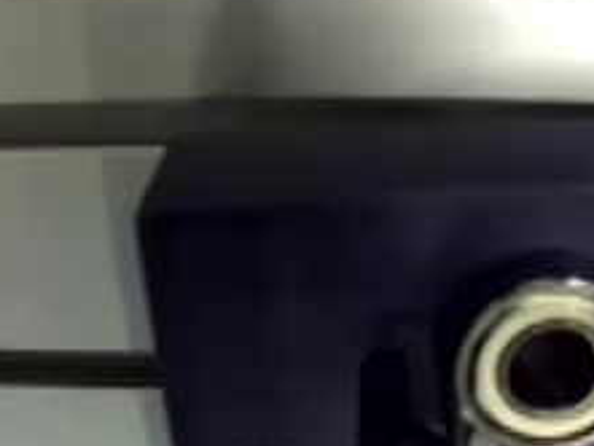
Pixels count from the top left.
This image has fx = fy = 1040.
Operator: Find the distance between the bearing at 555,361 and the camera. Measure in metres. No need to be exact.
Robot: That's 0.17 metres.
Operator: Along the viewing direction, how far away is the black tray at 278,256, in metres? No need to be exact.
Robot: Approximately 0.18 metres.
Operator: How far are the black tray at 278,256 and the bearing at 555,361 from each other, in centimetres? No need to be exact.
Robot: My estimate is 5 centimetres.
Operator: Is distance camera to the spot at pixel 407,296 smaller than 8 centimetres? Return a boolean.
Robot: false
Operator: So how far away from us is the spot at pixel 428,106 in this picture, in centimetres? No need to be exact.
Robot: Around 17 centimetres.
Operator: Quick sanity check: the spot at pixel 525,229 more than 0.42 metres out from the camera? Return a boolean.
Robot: false
